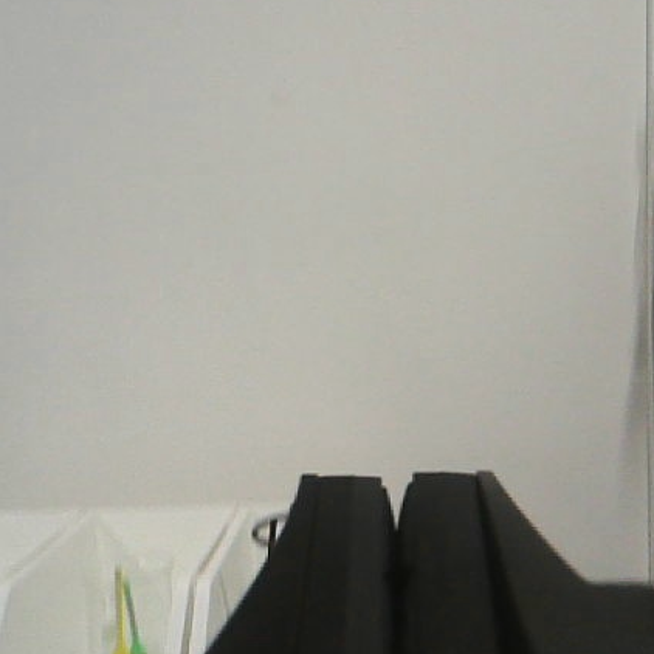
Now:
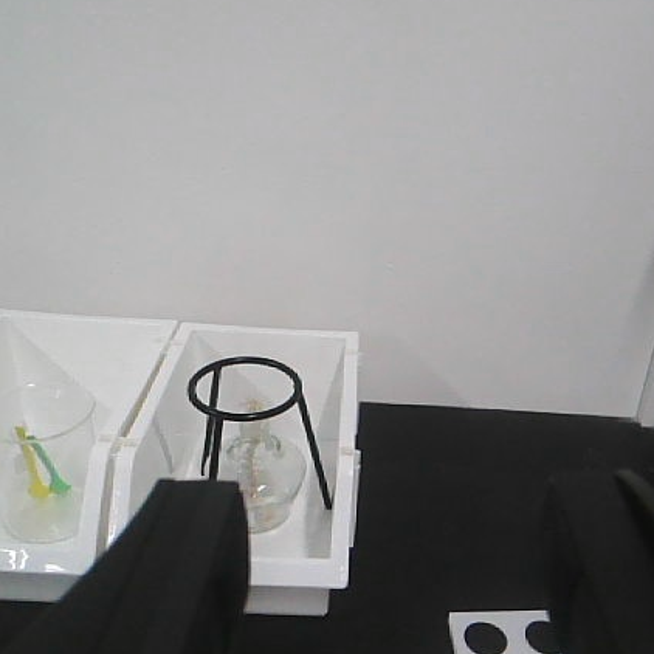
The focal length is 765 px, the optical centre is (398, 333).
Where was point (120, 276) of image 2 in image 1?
[187, 481]
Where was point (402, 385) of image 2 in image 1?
hidden
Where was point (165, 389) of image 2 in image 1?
[229, 547]
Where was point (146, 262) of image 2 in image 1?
[209, 466]
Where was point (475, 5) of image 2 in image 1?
[449, 244]
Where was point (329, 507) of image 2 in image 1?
hidden
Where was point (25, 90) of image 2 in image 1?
[124, 337]
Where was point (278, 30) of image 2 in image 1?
[310, 275]
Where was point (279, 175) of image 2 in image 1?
[315, 382]
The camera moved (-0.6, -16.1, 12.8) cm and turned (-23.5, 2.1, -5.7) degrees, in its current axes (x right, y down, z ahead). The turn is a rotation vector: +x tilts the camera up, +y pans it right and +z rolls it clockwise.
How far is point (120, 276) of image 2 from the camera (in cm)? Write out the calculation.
Same point in image 1: (187, 481)
Lens distortion: small
Corrected for the turn = (187, 481) rotated by (23.5, -2.1, 5.7) degrees = (156, 139)
Disparity in y = 139 - 276 = -137 px
Pixels from centre = 139 - 333 = -194 px
Depth = (focal length * move down - pixels from centre * move ahead) / disparity = (765 * (-16.1) - (-194) * 12.8) / (-137) = (-12316.5 - (-2483.2)) / (-137) = -9833.3 / (-137) = 71.8 cm
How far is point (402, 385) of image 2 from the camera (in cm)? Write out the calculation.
Same point in image 1: hidden, so can't triangulate
Depth by eye ~ 77.6 cm
